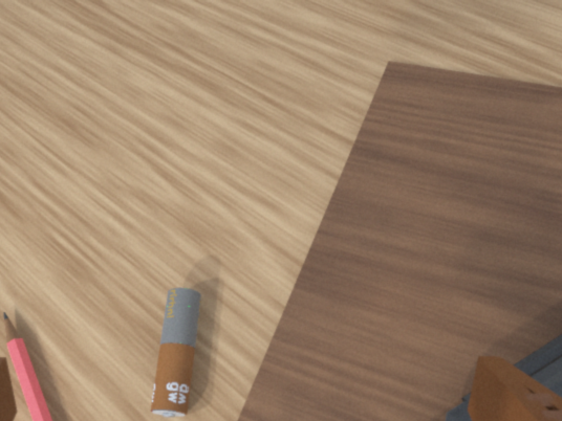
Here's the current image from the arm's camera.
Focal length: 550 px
> From fingertips to the battery, what's the distance?
about 4.2 inches
> Shift the hand to face the pencil: how much over and up or down?
left by 3.3 inches; down by 3.2 inches
> Operator check: the spot at pixel (375, 5) left or right of TCP?
right
> how much to nudge the hand left or right for the spot at pixel (63, 310)
left by 3.3 inches
> Tell the distance of the fingers tips to the spot at pixel (85, 23).
about 11.6 inches
> Which direction along the image's vertical axis must the gripper shift to point at the spot at pixel (375, 5)?
up
